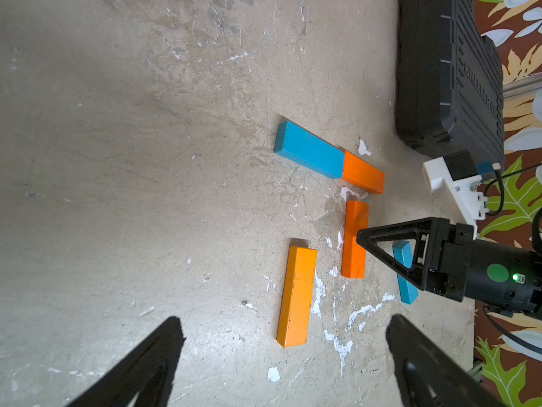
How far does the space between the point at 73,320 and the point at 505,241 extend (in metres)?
0.91

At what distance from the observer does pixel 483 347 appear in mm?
607

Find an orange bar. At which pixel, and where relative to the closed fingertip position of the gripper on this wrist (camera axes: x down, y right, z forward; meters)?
[362,173], offset (-0.085, 0.111, 0.189)

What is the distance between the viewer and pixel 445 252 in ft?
0.66

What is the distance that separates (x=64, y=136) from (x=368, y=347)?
0.38 m

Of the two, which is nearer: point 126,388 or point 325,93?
point 126,388

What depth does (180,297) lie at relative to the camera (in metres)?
0.18

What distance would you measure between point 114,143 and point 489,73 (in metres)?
0.65

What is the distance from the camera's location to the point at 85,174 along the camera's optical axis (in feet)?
0.49

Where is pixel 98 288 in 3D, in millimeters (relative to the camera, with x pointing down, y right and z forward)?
(50, -108, 153)

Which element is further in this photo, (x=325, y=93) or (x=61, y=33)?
(x=325, y=93)

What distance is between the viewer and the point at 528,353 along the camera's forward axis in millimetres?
534

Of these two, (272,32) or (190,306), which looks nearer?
(190,306)

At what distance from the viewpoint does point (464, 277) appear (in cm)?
18.9

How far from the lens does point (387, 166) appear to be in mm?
344

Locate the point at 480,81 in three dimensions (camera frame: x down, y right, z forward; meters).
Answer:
(-0.214, 0.395, 0.396)

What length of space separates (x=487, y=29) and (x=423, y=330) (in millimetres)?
641

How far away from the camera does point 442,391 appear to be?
0.06 meters
